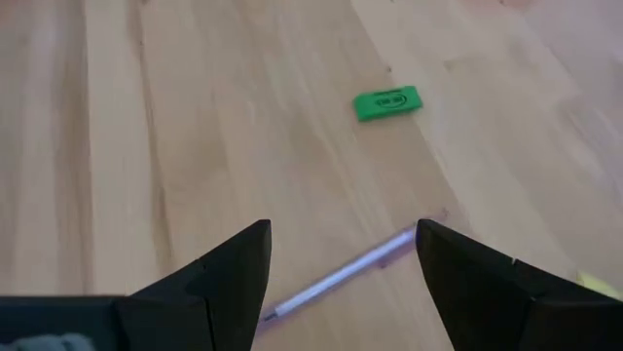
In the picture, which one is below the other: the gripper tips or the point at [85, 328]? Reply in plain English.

The point at [85, 328] appears below the gripper tips in the picture.

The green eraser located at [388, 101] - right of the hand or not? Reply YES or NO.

YES

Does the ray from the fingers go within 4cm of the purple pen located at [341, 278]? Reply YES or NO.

NO

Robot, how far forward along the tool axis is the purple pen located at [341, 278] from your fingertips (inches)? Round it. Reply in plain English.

The forward offset of the purple pen located at [341, 278] from the gripper's fingertips along the approach axis is 2in.

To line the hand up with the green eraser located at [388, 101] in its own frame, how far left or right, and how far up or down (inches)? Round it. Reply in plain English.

The alignment correction needed for the green eraser located at [388, 101] in the tool frame is 2in to the right and 1in up.

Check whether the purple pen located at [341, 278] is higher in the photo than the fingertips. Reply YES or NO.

NO.

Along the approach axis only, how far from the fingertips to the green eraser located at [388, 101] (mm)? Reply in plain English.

The approach depth from the fingertips to the green eraser located at [388, 101] is about 144mm.

